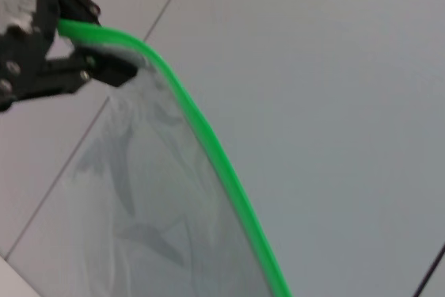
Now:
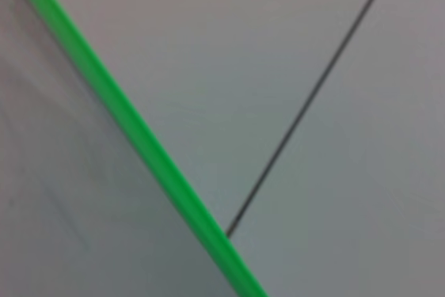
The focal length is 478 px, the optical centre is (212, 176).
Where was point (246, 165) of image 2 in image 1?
[398, 292]
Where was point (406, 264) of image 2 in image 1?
out of view
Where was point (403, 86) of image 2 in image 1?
out of view
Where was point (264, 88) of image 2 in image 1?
[413, 211]
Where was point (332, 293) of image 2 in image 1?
out of view
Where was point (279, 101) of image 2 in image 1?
[431, 226]
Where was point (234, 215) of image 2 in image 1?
out of view
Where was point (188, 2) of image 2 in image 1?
[327, 126]
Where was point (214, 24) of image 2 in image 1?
[355, 146]
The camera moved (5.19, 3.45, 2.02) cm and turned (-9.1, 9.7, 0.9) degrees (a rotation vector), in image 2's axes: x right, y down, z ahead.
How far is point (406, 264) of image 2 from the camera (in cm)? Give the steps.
In image 1: out of view, so can't triangulate
Depth ≈ 32.9 cm
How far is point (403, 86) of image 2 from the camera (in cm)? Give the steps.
In image 1: out of view, so can't triangulate
Depth ≈ 35.7 cm
